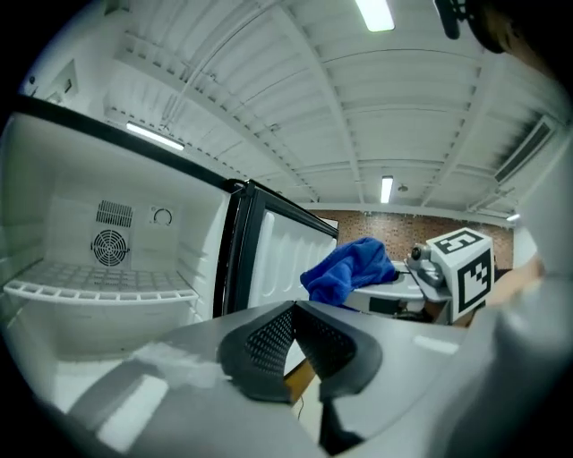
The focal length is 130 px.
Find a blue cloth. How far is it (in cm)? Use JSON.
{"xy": [361, 263], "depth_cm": 13.7}
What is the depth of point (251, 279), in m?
0.21
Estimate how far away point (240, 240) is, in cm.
20.1
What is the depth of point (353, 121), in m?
1.46
